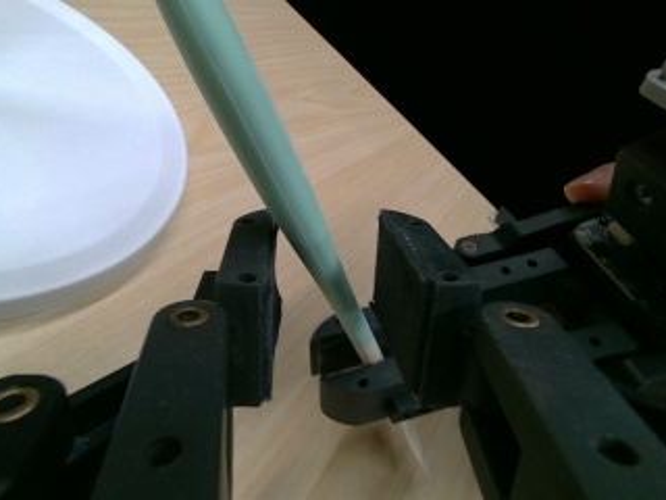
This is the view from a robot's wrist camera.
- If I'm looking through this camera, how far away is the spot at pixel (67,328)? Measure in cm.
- 15.6 cm
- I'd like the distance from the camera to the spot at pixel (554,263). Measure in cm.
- 16.7 cm
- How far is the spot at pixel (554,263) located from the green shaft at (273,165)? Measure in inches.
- 4.9 in
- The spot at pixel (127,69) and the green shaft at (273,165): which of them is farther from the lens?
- the spot at pixel (127,69)
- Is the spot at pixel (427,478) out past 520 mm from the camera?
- no
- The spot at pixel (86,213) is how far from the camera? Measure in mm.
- 176 mm
